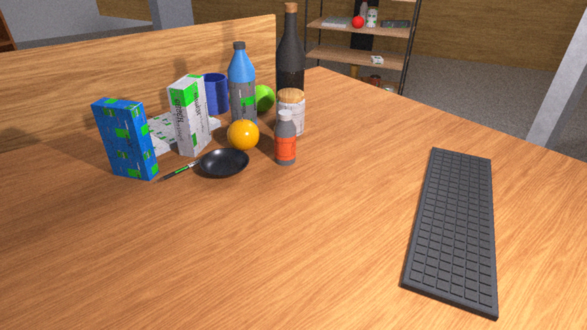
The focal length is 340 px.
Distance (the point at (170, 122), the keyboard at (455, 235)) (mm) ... 723
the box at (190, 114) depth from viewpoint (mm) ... 742
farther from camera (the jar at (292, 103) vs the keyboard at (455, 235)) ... jar
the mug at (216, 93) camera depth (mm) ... 948
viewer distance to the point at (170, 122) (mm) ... 904
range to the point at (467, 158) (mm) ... 782
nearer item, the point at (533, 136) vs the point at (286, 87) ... point at (286, 87)
